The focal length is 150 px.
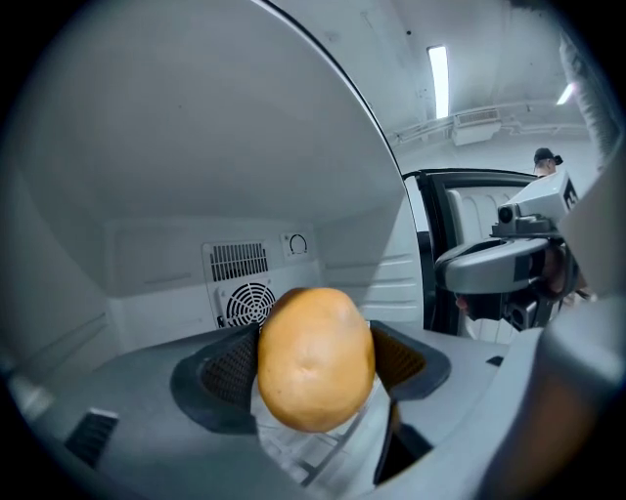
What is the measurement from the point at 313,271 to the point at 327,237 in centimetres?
8.1

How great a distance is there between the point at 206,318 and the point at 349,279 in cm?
25.4

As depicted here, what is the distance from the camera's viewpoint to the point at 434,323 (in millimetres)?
202

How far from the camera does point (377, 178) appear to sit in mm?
158

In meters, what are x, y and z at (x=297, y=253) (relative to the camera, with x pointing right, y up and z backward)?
(-0.031, -0.007, -0.296)

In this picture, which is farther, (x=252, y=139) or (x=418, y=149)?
(x=418, y=149)

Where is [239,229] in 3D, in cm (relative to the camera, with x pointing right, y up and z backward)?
(-11.3, 3.2, -21.0)

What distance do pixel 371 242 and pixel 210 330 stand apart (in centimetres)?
28.4

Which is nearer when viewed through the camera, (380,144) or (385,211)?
(380,144)

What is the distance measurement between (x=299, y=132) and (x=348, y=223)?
8.75 inches

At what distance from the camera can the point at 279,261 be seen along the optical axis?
0.26 meters

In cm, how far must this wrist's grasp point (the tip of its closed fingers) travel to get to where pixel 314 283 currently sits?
20.8

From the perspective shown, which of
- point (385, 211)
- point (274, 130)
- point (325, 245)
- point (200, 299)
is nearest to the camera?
point (274, 130)

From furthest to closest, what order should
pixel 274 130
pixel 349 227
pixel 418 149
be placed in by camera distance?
pixel 418 149
pixel 349 227
pixel 274 130

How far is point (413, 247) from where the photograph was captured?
0.22 meters

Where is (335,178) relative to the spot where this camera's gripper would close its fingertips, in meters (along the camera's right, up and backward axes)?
(0.015, 0.127, -0.032)

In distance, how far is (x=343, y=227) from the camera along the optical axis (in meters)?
0.29

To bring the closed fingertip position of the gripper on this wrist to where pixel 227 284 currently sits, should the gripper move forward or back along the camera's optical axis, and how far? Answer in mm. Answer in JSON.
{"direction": "forward", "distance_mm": 74}

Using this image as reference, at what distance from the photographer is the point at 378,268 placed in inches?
10.05

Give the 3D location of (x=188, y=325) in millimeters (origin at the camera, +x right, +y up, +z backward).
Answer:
(-150, -92, -134)

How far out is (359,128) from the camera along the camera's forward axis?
81mm

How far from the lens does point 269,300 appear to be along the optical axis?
22.5cm

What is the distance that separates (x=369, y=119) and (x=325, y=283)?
30.7cm

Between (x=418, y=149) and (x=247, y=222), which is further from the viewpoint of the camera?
(x=418, y=149)

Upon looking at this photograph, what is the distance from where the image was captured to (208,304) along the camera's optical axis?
0.524 ft

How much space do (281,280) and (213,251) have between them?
0.397 ft

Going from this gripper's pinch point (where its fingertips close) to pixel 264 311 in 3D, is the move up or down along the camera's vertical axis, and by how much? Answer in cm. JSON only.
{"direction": "down", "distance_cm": 4.2}
